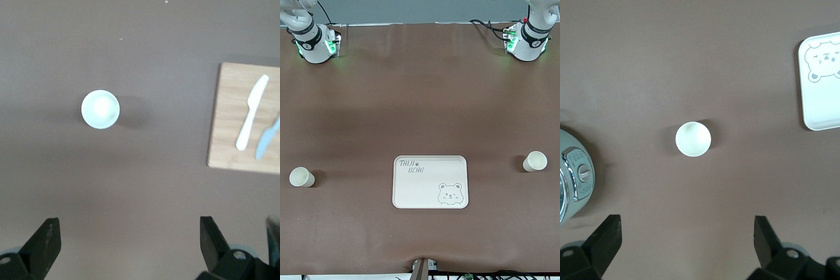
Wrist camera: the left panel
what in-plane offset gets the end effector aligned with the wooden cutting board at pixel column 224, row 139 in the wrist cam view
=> Right: 0.194 metres, then up: 0.003 metres
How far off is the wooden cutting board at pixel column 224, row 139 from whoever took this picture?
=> Approximately 0.542 metres
